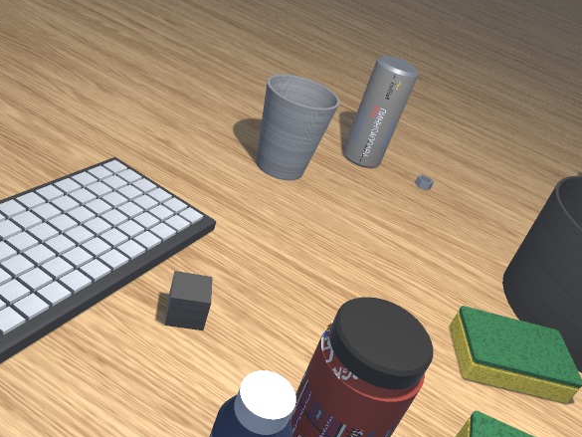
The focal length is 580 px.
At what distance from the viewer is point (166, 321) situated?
17.25 inches

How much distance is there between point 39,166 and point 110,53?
1.029ft

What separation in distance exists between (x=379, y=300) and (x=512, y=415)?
0.678ft

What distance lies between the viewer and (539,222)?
0.576 m

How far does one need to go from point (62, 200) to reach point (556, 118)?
1.014m

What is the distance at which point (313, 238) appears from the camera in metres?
0.589

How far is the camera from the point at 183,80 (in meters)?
0.808

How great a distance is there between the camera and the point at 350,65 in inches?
42.24

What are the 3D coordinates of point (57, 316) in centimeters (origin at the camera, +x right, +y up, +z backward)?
(-16.1, -6.7, -40.3)

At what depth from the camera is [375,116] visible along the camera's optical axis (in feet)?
2.321

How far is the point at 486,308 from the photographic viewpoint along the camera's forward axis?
1.894 feet

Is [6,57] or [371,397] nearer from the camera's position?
[371,397]

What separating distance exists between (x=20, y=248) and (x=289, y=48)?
2.370 ft

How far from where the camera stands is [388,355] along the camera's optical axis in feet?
1.019

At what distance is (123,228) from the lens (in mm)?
491

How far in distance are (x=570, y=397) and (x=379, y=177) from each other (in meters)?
0.343

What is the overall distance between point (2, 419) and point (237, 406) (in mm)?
152

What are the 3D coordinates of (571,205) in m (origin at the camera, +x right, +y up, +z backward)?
(0.310, 0.014, -0.641)

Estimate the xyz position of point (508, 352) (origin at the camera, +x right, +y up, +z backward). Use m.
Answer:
(0.182, -0.112, -0.487)
